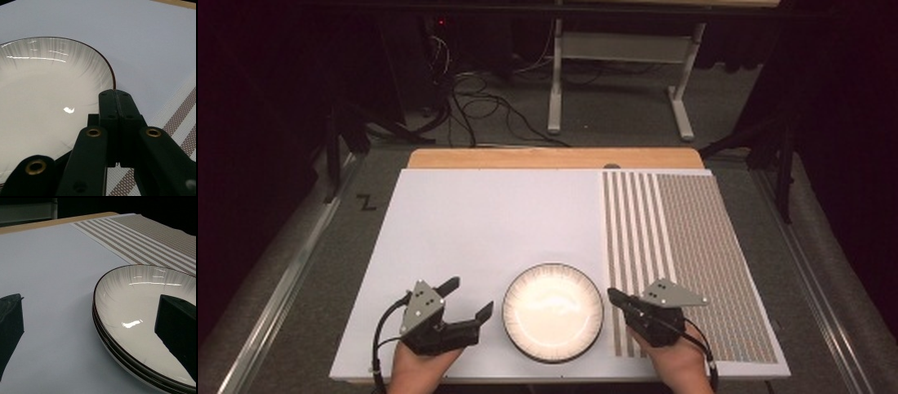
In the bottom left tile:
The top plate at (144,308) lies at a distance from the surface at (9,303) of about 20.9 centimeters.
When the table at (159,235) and the top plate at (144,308) are compared by camera distance, the farther is the table.
Seen from the camera, the surface at (38,386) lies further off than the surface at (195,336) by about 8.7 centimeters.
Measured in 3D, the distance from the table at (159,235) to the surface at (141,311) is 34.7 centimeters.
In camera coordinates, the surface at (152,246) has a depth of 45.8 centimeters.
As the crow flies, the surface at (138,356) to the surface at (195,336) is 12.5 centimeters.
Of the surface at (138,356) and the surface at (141,311), the shallower in depth is the surface at (138,356).
